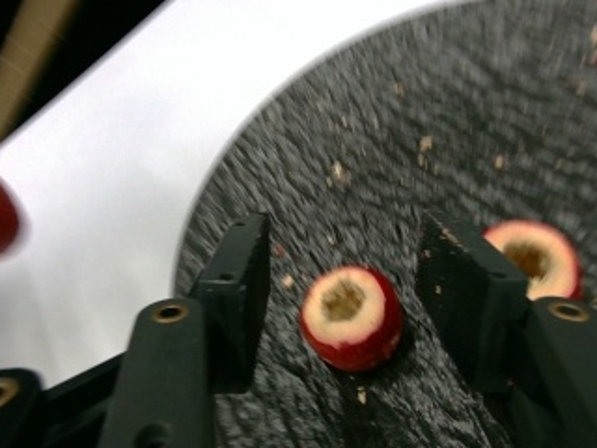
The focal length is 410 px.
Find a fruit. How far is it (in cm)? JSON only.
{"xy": [351, 312], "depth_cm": 11.6}
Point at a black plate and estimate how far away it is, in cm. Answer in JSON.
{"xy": [571, 140], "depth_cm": 13.4}
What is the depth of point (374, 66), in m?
0.188
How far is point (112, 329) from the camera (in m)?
0.197
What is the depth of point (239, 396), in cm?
12.8
